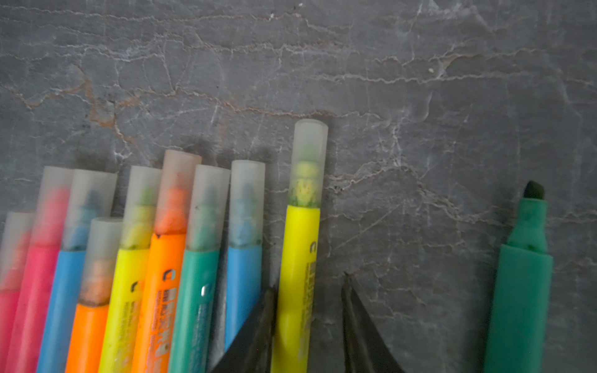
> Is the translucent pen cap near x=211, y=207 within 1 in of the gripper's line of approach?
nope
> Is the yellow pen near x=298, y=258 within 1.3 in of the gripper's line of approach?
yep
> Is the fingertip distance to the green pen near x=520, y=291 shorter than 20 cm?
yep
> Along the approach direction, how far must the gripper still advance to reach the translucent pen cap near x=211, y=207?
It's 0.7 in.
